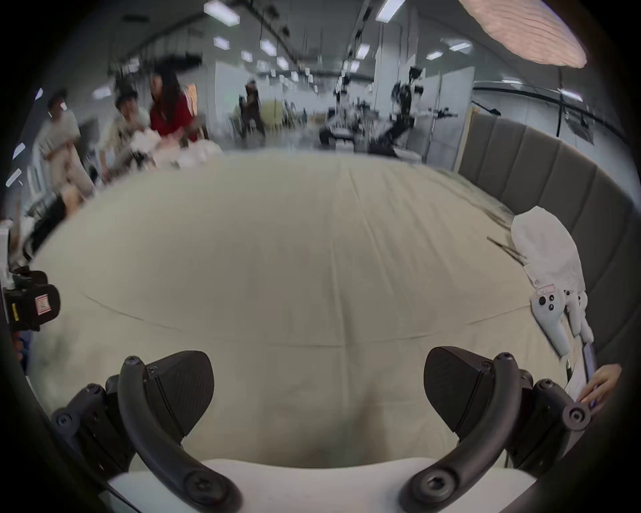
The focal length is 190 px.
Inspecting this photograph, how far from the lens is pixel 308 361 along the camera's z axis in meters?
0.121

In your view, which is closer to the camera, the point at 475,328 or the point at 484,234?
the point at 475,328

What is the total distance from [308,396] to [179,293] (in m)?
0.147

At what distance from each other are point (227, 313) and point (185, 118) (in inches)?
56.82

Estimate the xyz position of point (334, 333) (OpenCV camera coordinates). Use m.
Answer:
(0.011, 0.059, 0.139)

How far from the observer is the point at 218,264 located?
7.13 inches

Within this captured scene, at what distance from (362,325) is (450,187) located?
0.541 meters

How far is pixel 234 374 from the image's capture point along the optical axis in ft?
0.349

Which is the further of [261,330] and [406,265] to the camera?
[406,265]

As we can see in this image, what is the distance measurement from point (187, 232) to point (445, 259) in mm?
350

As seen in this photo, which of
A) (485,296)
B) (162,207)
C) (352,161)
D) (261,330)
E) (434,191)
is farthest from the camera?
(352,161)

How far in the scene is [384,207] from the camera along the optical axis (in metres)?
0.303

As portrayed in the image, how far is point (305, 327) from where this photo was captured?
0.141 m

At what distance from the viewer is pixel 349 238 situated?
0.230 m

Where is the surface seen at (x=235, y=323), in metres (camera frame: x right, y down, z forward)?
(-0.068, 0.053, 0.136)

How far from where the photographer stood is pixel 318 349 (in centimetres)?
12.8

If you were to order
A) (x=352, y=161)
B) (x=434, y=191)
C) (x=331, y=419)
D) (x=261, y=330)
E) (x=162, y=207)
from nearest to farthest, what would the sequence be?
(x=331, y=419) → (x=261, y=330) → (x=162, y=207) → (x=434, y=191) → (x=352, y=161)

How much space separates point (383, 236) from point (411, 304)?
0.103m

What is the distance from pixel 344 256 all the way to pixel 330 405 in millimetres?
145

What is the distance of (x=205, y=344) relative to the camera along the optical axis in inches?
4.65

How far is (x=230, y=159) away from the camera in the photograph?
504 millimetres

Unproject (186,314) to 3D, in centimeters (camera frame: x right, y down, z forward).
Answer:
(-11.7, 5.0, 13.4)

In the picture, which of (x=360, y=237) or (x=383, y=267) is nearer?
(x=383, y=267)
